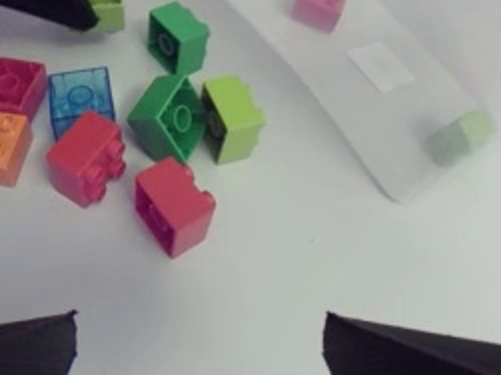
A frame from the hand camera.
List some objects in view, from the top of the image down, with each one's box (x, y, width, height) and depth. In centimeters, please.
1. blue translucent toy block: [48, 68, 68, 72], 21.7 cm
2. red toy block: [46, 110, 80, 97], 18.8 cm
3. pale green toy block: [457, 110, 38, 40], 23.0 cm
4. red toy block: [136, 158, 80, 99], 18.4 cm

